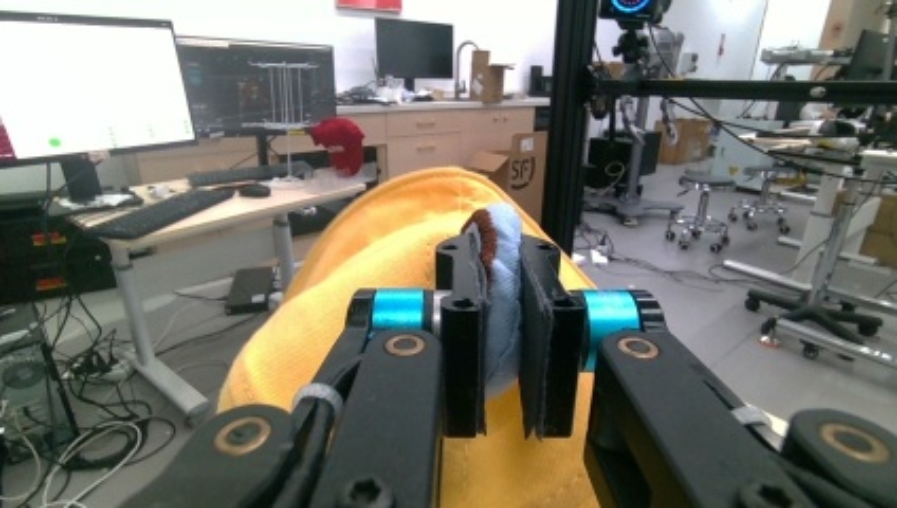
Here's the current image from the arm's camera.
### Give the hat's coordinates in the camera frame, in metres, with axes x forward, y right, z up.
1.567, -0.388, 0.415

